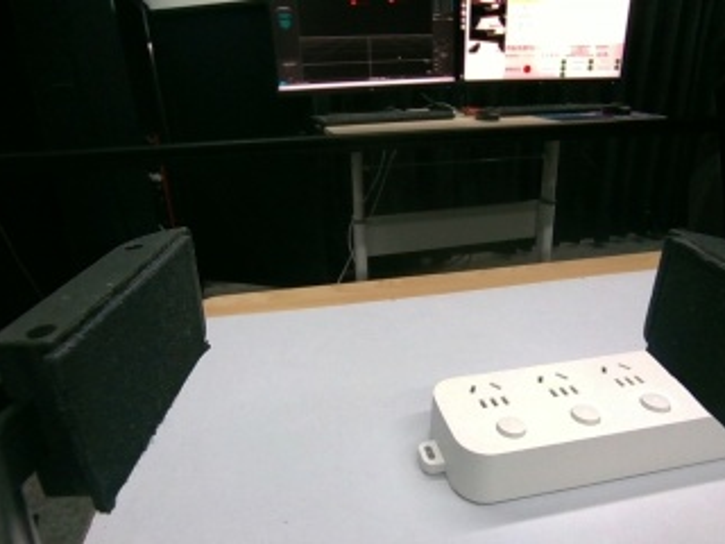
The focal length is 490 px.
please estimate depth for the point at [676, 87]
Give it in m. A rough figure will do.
Close to 2.4 m.
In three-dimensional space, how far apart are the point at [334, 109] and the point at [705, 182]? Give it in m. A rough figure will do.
Approximately 1.3 m.
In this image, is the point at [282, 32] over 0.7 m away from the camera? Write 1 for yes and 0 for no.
1
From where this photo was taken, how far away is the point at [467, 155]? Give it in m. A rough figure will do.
Its depth is about 2.4 m.
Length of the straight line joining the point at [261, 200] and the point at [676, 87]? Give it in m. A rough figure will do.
About 2.1 m, straight-line.
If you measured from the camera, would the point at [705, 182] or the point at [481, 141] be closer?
The point at [481, 141], I think.
